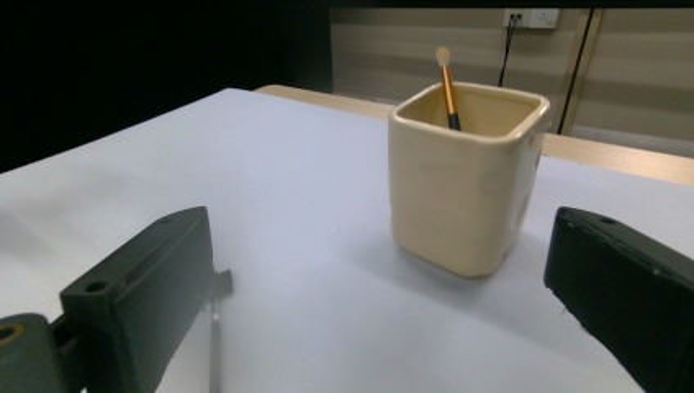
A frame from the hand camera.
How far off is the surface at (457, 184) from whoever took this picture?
20.5 centimeters

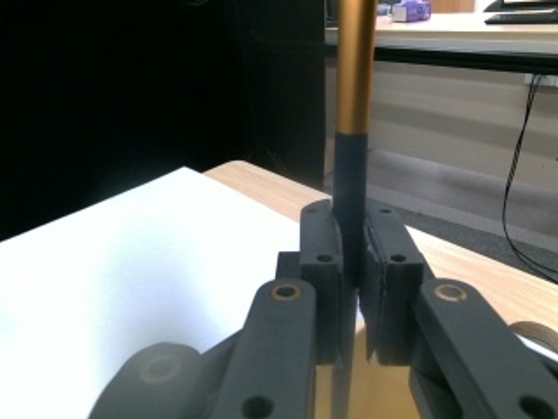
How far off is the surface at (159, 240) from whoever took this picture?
46.8 centimeters

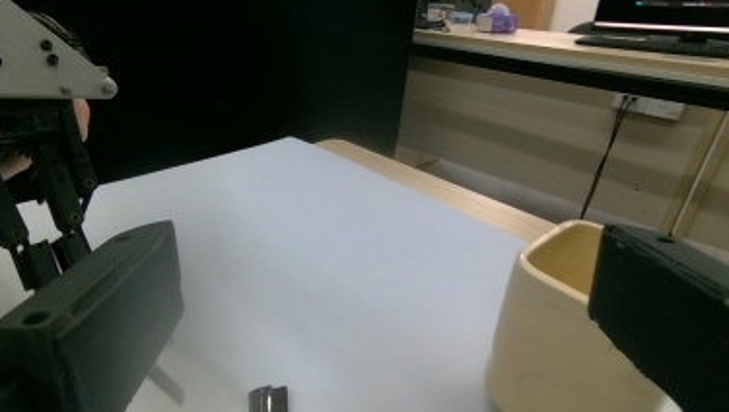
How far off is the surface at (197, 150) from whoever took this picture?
93.4 centimeters

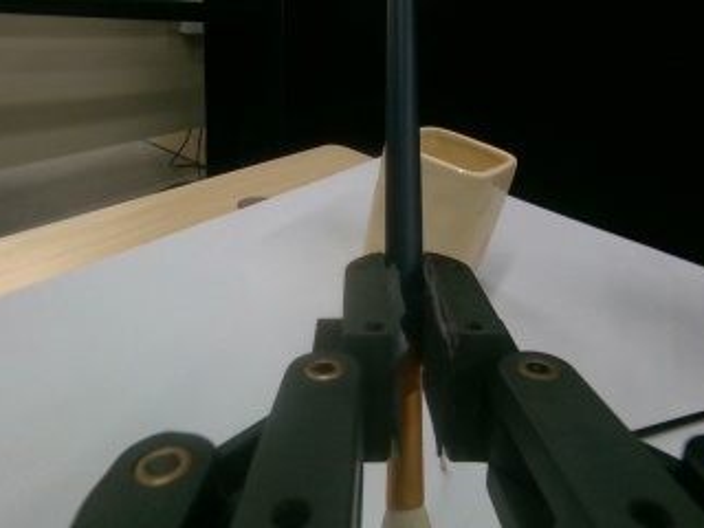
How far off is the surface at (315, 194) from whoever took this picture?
50.5 centimeters

